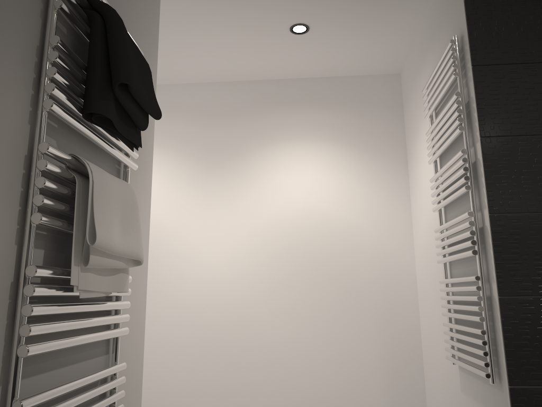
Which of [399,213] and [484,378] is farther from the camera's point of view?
[399,213]

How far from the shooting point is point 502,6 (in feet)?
5.89

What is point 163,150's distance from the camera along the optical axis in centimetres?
305

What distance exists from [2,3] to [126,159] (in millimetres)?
521

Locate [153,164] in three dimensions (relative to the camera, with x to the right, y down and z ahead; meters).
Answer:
(-0.76, -0.15, 3.04)

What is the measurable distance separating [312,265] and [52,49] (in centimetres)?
211

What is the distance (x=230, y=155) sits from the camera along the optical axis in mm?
3007

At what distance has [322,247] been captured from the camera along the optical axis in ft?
9.28

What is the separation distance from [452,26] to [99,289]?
172 cm

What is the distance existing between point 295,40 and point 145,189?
4.77 feet

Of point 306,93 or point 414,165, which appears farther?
point 306,93

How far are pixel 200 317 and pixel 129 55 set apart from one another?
2.03 m

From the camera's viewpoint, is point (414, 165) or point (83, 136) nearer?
point (83, 136)

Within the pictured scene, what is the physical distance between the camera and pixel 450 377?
214 centimetres

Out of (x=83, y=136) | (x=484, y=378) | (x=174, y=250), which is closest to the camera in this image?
(x=83, y=136)

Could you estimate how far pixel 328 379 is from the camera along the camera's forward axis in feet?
8.74

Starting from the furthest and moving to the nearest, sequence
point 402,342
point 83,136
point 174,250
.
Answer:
point 174,250, point 402,342, point 83,136

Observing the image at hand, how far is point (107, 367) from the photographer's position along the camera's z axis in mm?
1241

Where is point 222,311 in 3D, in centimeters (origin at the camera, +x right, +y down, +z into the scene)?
(-29, 73, 279)

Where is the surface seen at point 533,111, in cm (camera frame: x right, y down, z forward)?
(95, -28, 170)

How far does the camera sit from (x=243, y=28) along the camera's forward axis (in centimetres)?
251

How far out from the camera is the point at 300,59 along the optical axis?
2843 millimetres

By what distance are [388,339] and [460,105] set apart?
1.49 meters
